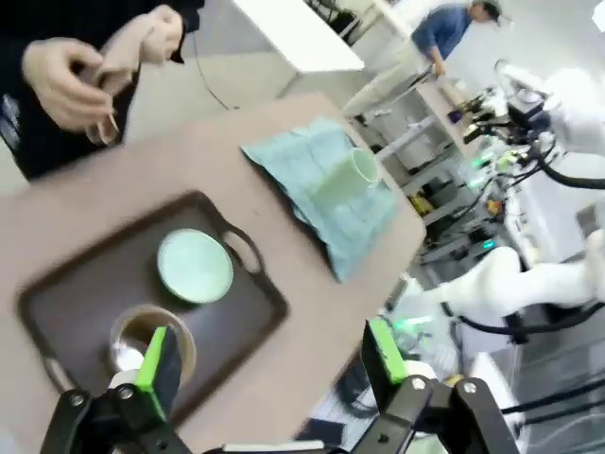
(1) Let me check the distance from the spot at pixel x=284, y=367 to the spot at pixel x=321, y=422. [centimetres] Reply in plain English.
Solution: The Euclidean distance from the spot at pixel x=284, y=367 to the spot at pixel x=321, y=422 measures 25.6 centimetres.
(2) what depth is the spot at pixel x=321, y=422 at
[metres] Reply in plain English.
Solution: The z-distance from the camera to the spot at pixel x=321, y=422 is 0.719 metres.
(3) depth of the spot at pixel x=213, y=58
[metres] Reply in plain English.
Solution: The z-distance from the camera to the spot at pixel x=213, y=58 is 2.268 metres.
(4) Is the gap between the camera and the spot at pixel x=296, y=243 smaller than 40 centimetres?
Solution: Nope.
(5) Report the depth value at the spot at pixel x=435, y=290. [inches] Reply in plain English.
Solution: From where the picture was taken, the spot at pixel x=435, y=290 is about 39.4 inches away.
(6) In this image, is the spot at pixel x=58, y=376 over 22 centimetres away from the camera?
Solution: Yep.
